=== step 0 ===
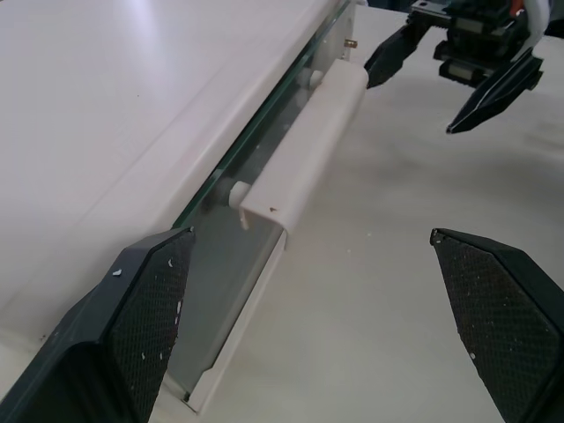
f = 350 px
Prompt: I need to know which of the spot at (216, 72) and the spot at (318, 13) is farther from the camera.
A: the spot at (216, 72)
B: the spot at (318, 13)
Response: B

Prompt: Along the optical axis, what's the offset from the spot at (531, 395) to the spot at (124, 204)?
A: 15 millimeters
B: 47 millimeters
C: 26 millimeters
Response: B

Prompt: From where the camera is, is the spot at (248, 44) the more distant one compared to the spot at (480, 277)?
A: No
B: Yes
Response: B

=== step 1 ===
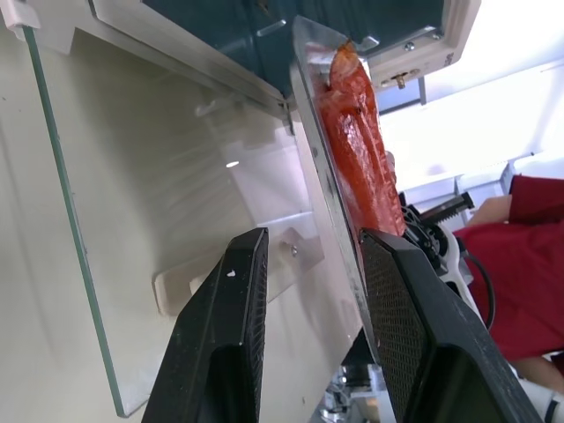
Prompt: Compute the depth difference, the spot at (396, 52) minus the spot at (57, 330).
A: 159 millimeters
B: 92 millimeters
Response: A

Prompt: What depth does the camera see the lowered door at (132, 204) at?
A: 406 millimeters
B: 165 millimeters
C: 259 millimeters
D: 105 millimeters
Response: B

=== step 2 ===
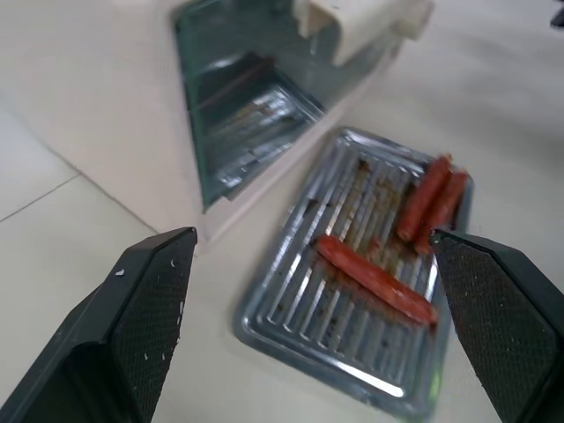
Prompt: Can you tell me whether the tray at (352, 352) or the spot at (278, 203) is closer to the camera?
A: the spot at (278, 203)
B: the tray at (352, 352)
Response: B

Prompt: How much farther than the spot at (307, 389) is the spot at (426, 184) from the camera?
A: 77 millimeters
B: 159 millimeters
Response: A

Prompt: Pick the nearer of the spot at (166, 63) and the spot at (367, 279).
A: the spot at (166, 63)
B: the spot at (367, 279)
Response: A

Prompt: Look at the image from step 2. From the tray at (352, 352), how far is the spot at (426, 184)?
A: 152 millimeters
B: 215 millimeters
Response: A

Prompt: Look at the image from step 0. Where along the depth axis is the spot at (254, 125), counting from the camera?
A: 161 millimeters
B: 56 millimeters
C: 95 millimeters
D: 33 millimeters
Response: A

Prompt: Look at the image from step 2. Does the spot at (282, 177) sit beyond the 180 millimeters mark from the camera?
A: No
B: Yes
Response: B

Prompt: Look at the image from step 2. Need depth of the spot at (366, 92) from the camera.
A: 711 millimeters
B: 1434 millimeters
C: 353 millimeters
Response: C

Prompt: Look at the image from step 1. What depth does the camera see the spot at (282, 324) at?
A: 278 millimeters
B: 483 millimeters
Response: A

